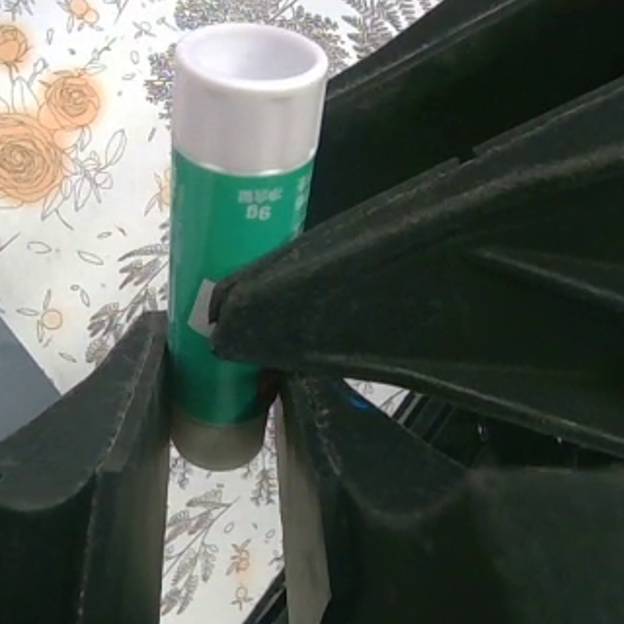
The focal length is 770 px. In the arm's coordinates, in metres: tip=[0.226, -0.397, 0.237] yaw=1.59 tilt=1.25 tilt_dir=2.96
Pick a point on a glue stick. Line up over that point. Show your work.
Glue stick: at (244, 219)
Spot straight below the gripper: (225, 337)
Gap right in the image ≈ -0.025 m, after correcting for the viewing angle (in raw pixels, the point is right of the landing spot)
Gap up in the image ≈ 0.004 m
Image right, in the arm's axes = (cos(yaw), sin(yaw)) = (cos(1.59), sin(1.59)) = (-0.019, 1.000)
Image up, in the arm's axes = (-sin(yaw), cos(yaw)) = (-1.000, -0.019)
Move = gap right · image right + gap up · image up = -0.025 · (-0.019, 1.000) + 0.004 · (-1.000, -0.019) = (-0.004, -0.025) m
Target = tip + move = (0.226, -0.397) + (-0.004, -0.025) = (0.222, -0.422) m
Length of the move = √((-0.004)² + (-0.025)²) = 0.025 m
Lined up to begin with (within 0.02 m)? 0.025 ≥ 0.02, so no
